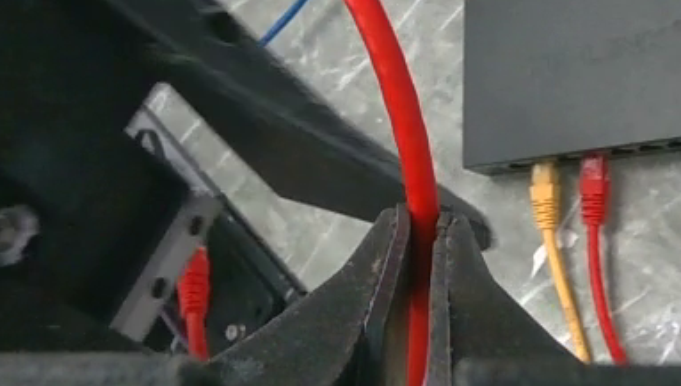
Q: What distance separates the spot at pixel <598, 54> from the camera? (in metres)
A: Roughly 0.361 metres.
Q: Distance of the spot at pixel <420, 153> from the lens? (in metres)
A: Roughly 0.138 metres.
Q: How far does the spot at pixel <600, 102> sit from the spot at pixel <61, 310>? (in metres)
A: Roughly 0.258 metres.
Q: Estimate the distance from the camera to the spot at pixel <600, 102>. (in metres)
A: Roughly 0.357 metres.
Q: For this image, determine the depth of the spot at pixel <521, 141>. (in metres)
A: Roughly 0.384 metres.
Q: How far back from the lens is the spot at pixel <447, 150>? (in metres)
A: Roughly 0.450 metres.
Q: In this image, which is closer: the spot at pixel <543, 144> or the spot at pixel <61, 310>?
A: The spot at pixel <61, 310>.
